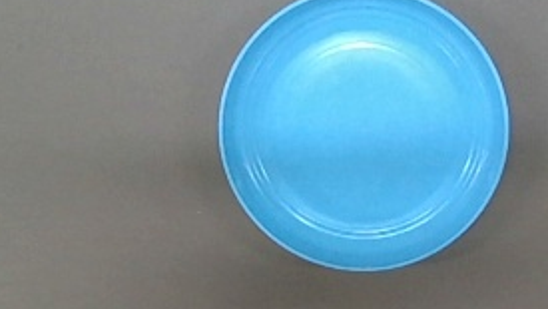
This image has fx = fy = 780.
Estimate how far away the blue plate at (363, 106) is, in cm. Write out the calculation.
Physical size ≈ 19.6 cm
Edges: (220, 128), (507, 128)
Size in pixels = 507 − 220 = 287 px
Distance = focal length × physical size / size in pixels = 780 × 19.6 / 287 = 53.3 cm
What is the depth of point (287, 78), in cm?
54.0
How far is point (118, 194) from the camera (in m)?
0.568
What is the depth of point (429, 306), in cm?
57.4
